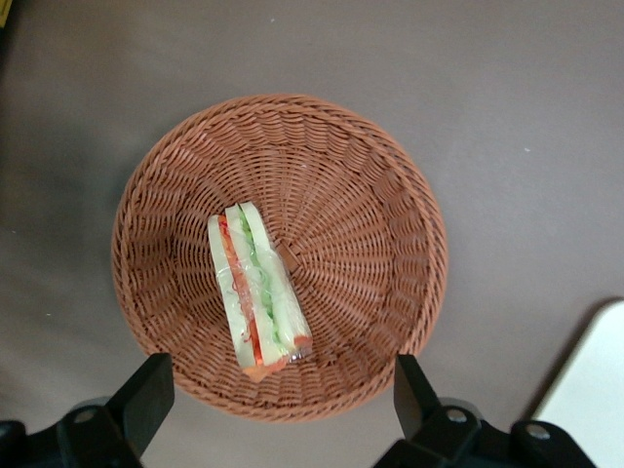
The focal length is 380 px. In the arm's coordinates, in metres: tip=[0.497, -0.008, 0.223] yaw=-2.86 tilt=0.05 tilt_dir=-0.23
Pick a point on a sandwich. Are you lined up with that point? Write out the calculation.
Sandwich: at (259, 292)
Going straight down, the gripper lands at: (310, 264)
Gap right in the picture: about -0.034 m
Gap up in the picture: about -0.006 m
Picture right, in the arm's axes = (cos(yaw), sin(yaw)) = (cos(-2.86), sin(-2.86)) = (-0.961, -0.278)
Picture up, in the arm's axes = (-sin(yaw), cos(yaw)) = (0.278, -0.961)
Move = gap right * picture right + gap up * picture up = -0.034 * (-0.961, -0.278) + (-0.006) * (0.278, -0.961) = (0.031, 0.015) m
Goal = tip + move = (0.497, -0.008) + (0.031, 0.015) = (0.528, 0.007) m
Length of the move = sqrt(0.031^2 + 0.015^2) = 0.034 m
Lined up (within 0.02 m)? 0.034 >= 0.02, so no
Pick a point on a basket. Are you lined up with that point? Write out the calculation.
Basket: at (390, 194)
Going straight down, the gripper lands at: (310, 264)
Gap right in the picture: about 0.073 m
Gap up in the picture: about 0.066 m
Picture right, in the arm's axes = (cos(yaw), sin(yaw)) = (cos(-2.86), sin(-2.86)) = (-0.961, -0.278)
Picture up, in the arm's axes = (-sin(yaw), cos(yaw)) = (0.278, -0.961)
Move = gap right * picture right + gap up * picture up = 0.073 * (-0.961, -0.278) + 0.066 * (0.278, -0.961) = (-0.052, -0.084) m
Goal = tip + move = (0.497, -0.008) + (-0.052, -0.084) = (0.445, -0.092) m
Length of the move = sqrt((-0.052)^2 + (-0.084)^2) = 0.099 m
Lined up (within 0.02 m)? 0.099 >= 0.02, so no
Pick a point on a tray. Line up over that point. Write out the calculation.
Tray: at (595, 390)
Going straight down, the gripper lands at: (310, 264)
Gap right in the picture: about 0.292 m
Gap up in the picture: about -0.136 m
Picture right, in the arm's axes = (cos(yaw), sin(yaw)) = (cos(-2.86), sin(-2.86)) = (-0.961, -0.278)
Picture up, in the arm's axes = (-sin(yaw), cos(yaw)) = (0.278, -0.961)
Move = gap right * picture right + gap up * picture up = 0.292 * (-0.961, -0.278) + (-0.136) * (0.278, -0.961) = (-0.318, 0.050) m
Goal = tip + move = (0.497, -0.008) + (-0.318, 0.050) = (0.179, 0.042) m
Length of the move = sqrt((-0.318)^2 + 0.050^2) = 0.322 m
Lined up before the move (within 0.02 m)? 0.322 >= 0.02, so no
